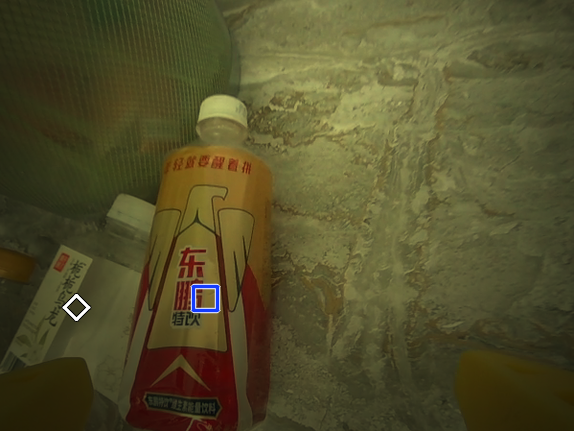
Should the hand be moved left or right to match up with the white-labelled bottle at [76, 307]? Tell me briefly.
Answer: I'm going with left.
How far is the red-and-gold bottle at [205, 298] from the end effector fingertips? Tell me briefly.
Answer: Close to 3.2 in.
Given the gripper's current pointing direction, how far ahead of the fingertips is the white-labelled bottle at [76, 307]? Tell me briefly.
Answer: 4.0 in from the fingertips.
